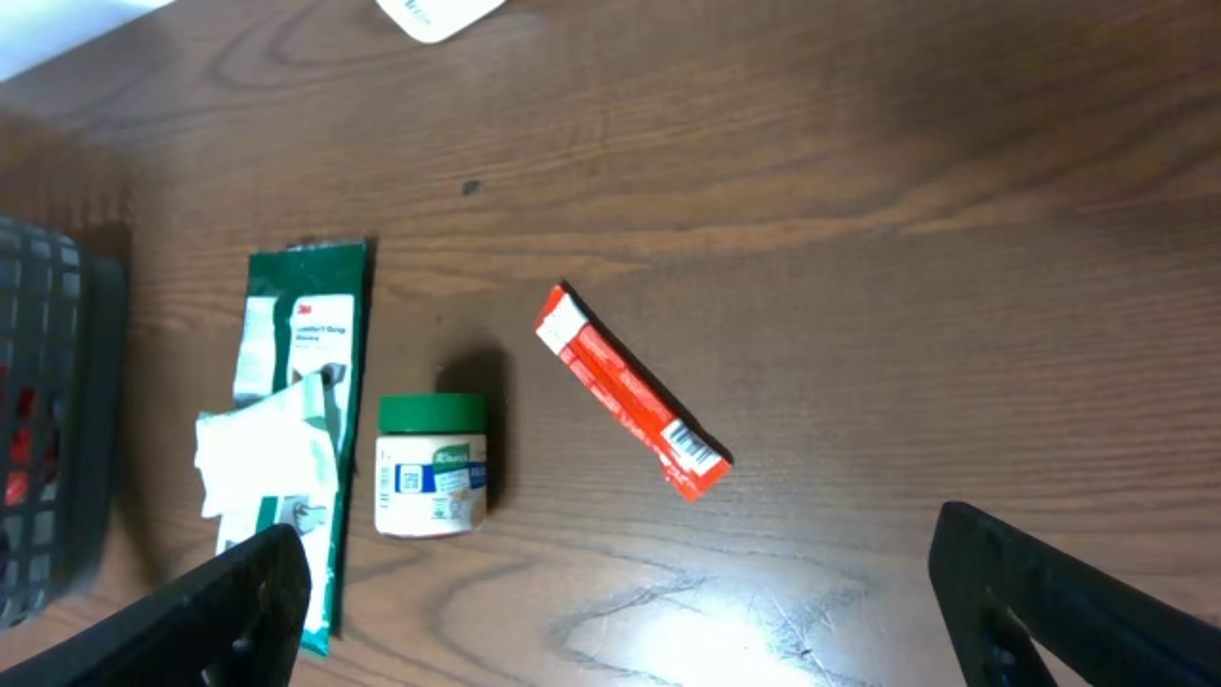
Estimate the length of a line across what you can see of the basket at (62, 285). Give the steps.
Physical size: about 32.3 cm
Edges: (62, 235), (62, 594)
Size in the image = 594 - 235 = 359 px
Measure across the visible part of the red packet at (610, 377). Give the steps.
Physical size: about 15.4 cm
Edges: (543, 306), (712, 486)
Size in the image = sqrt((712 - 543)^2 + (486 - 306)^2) = 247 px
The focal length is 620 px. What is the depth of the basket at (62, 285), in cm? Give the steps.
Distance from the camera = focal length * physical size / size in the image = 620 * 32.3 / 359 = 55.8 cm
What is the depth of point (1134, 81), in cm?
28.9
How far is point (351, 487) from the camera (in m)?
0.457
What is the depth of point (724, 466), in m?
0.341
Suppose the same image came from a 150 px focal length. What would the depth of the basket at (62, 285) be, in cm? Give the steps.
Distance from the camera = focal length * physical size / size in the image = 150 * 32.3 / 359 = 13.5 cm
